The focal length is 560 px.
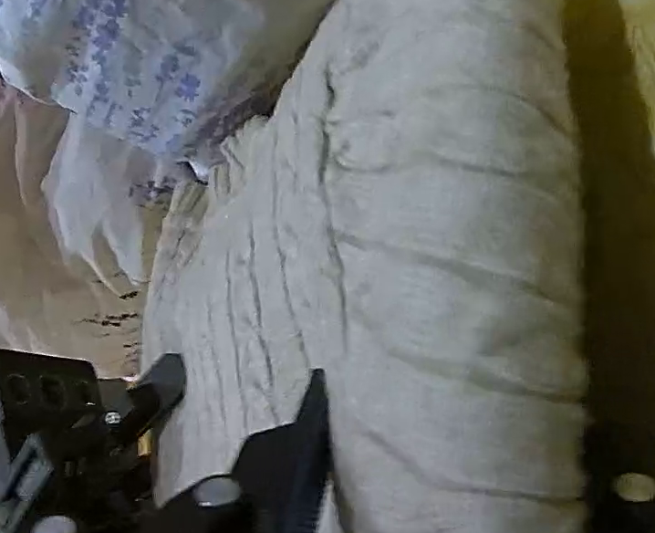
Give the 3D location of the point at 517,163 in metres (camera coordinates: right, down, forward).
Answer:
(0.029, -0.016, 0.080)

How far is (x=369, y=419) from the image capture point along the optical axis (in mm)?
92

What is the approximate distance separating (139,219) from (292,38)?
0.596ft

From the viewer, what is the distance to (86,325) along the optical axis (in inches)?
18.32

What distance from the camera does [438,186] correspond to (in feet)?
0.28

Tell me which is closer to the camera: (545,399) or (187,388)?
(545,399)

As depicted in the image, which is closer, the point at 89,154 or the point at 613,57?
the point at 613,57

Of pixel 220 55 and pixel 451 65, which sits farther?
pixel 220 55

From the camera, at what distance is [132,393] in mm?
215

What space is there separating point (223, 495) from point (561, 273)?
0.06 m

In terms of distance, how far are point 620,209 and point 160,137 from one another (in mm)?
212

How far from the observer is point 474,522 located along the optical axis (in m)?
0.07

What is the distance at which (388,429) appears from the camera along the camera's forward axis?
0.287 feet

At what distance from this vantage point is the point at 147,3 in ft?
0.58

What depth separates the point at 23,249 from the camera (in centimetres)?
37.6

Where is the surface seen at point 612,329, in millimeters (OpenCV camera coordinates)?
(57, 13, 103)

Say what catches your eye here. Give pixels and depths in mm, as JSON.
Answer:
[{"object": "sweater", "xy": [429, 238], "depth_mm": 87}]
